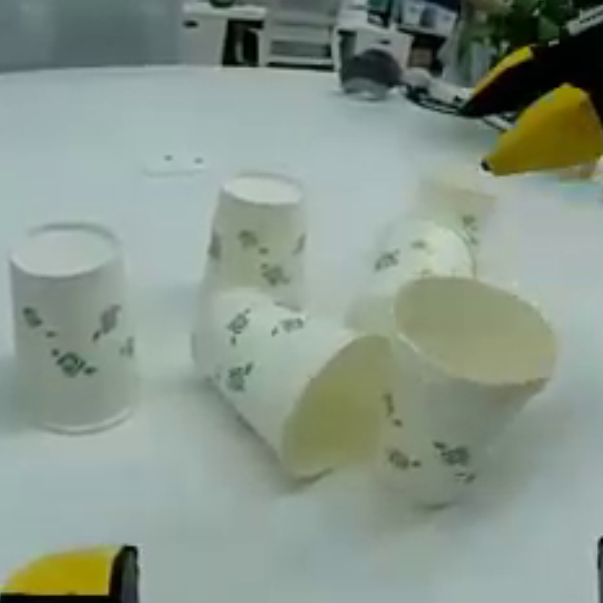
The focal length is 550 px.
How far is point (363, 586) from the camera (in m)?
0.204
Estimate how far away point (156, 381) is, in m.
0.280
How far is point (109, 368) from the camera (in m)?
0.236
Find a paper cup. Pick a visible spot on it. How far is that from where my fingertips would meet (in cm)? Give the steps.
Where the fingertips would meet: pixel (353, 505), depth ~ 12.4 cm
Paper cup: pixel (474, 348), depth ~ 24.8 cm
Forward = object depth - fingertip depth = 24.8 - 12.4 = 12.4 cm
Right of the fingertips ~ 5.3 cm
Down from the fingertips ~ -2.6 cm
Distance = sqrt(forward**2 + right**2 + down**2) = sqrt(12.4**2 + 5.3**2 + (-2.6)**2) = 13.7 cm
